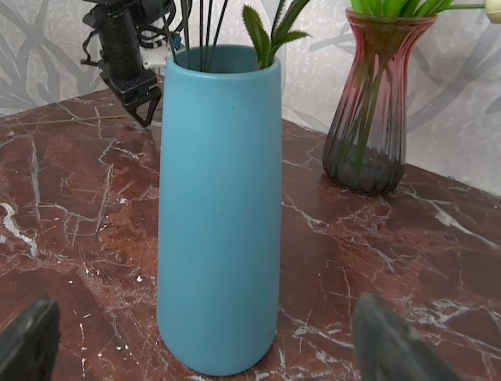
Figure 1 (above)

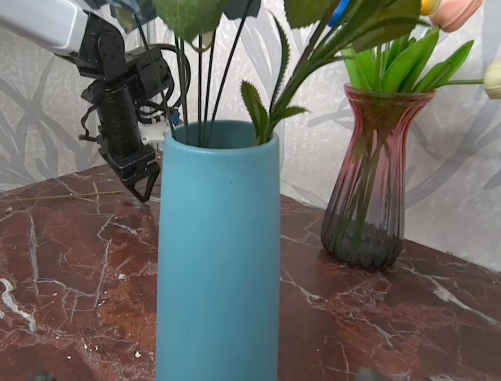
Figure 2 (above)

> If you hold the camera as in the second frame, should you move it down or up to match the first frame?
down
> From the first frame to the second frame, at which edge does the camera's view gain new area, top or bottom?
top
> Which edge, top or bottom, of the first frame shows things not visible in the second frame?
bottom
